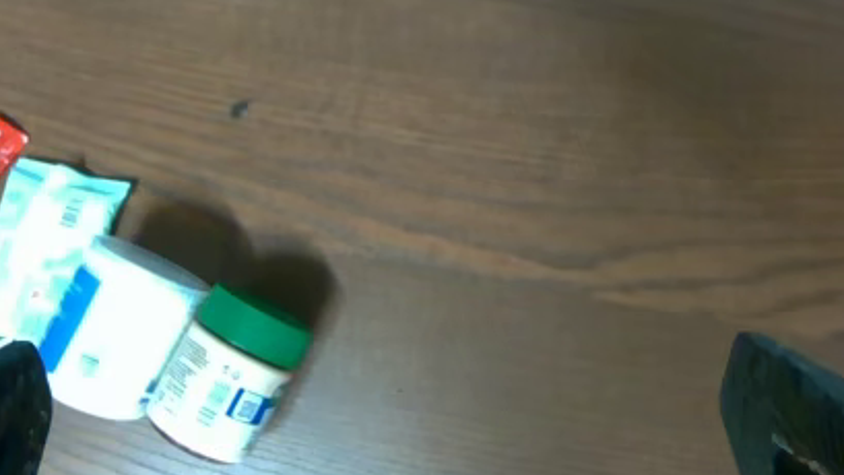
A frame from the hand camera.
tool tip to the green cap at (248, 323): 29.2 cm
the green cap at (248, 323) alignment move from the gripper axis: 7.1 cm left, then 17.0 cm down
